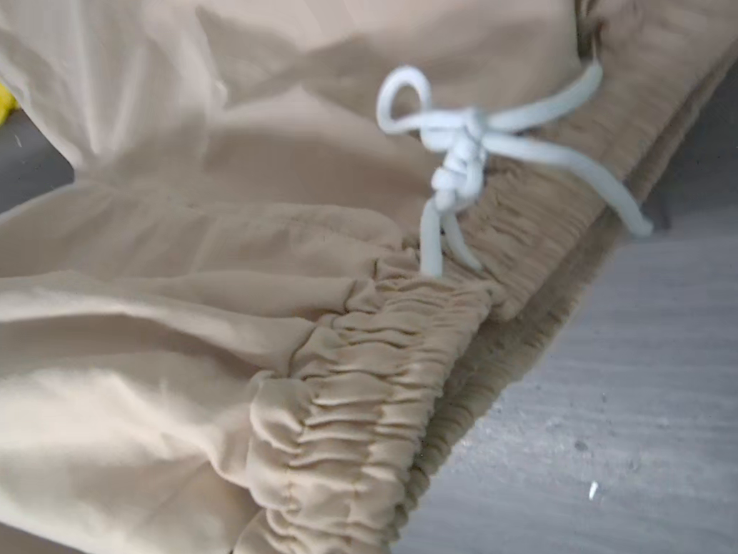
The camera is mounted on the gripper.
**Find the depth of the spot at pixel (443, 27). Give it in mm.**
approx. 216 millimetres

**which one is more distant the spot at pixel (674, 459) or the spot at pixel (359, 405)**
the spot at pixel (674, 459)

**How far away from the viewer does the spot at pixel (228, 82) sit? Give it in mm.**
approx. 274 millimetres

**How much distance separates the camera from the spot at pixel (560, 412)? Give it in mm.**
approx. 225 millimetres

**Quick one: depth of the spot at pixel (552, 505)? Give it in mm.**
approx. 231 millimetres

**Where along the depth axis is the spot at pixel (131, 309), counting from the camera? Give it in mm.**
approx. 151 millimetres

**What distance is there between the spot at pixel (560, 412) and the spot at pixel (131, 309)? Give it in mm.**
approx. 189 millimetres

